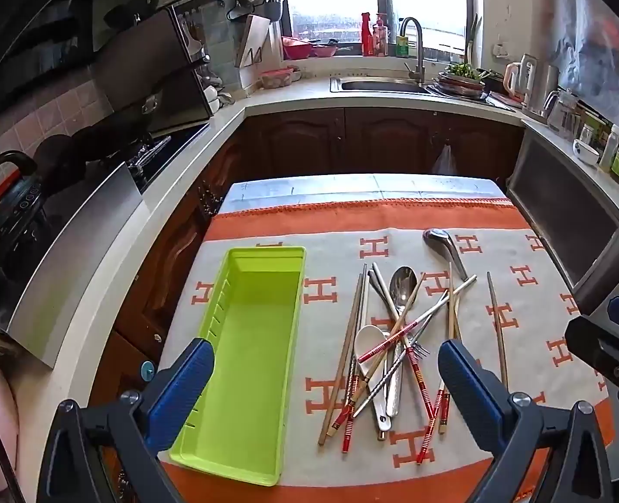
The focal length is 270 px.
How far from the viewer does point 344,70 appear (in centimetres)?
114.5

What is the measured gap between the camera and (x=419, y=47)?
913 millimetres

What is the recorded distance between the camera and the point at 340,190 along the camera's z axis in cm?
54.8

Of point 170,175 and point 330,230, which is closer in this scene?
point 330,230

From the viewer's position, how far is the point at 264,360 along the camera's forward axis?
0.301 m

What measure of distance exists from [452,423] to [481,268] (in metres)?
0.251

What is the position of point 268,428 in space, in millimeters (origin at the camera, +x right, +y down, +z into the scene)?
(-47, 191, 241)

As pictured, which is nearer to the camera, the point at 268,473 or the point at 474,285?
the point at 268,473

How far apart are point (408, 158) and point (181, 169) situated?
792 millimetres

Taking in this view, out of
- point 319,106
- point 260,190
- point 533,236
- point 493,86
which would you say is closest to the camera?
point 533,236

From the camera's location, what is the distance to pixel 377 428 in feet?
0.755

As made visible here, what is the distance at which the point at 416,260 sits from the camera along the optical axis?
39.1 centimetres

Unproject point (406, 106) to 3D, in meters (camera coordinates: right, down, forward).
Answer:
(0.328, -0.511, 0.785)

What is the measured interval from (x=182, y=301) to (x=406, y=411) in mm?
351

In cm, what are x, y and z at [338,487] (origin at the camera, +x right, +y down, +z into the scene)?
(2.6, 23.5, 18.8)

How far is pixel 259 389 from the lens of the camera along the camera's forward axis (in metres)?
0.276

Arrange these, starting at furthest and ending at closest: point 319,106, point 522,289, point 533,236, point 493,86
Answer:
point 493,86 > point 319,106 > point 533,236 > point 522,289

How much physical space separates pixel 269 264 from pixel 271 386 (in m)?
0.179

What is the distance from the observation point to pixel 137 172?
48.5 centimetres

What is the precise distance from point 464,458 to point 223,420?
0.900 ft

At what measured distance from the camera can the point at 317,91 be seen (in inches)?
35.05

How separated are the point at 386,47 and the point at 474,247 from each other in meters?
1.275

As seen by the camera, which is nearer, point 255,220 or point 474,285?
point 474,285
